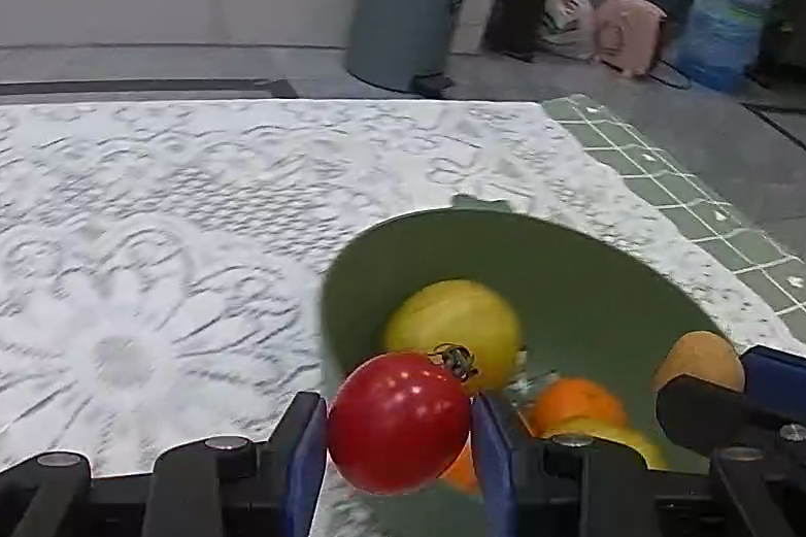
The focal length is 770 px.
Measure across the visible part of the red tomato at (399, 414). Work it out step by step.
Real span ≈ 2.9 cm
Edges: (399, 353), (399, 494)
Span in the image = 494 - 353 = 141 px
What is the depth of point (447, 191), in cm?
57.5
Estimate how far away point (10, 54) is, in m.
1.523
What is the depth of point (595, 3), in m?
2.487
